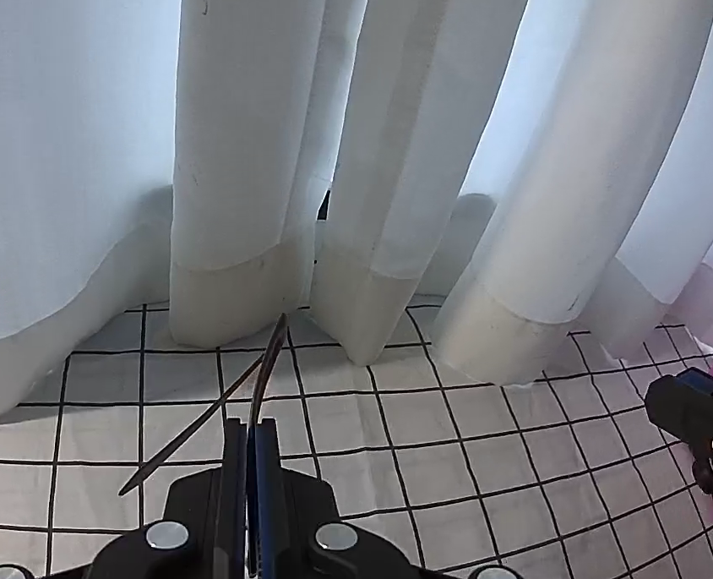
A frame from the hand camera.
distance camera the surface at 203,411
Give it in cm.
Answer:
26.9
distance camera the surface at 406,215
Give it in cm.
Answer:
26.6
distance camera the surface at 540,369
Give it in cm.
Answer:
34.0
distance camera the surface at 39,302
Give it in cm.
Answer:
20.8
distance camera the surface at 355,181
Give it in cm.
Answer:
26.3
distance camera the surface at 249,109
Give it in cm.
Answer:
21.2
